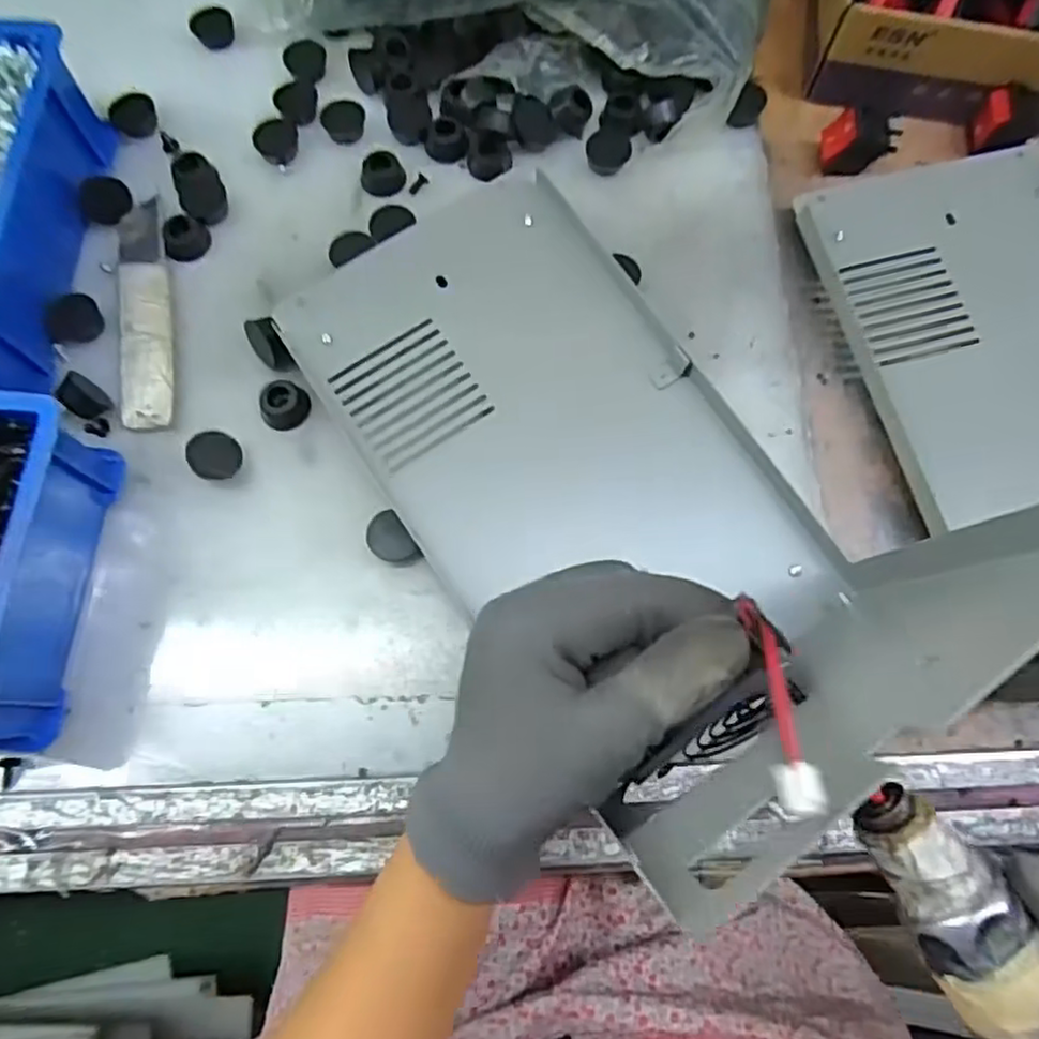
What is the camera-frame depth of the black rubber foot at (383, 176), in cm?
39.9
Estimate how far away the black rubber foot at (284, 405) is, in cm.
35.9
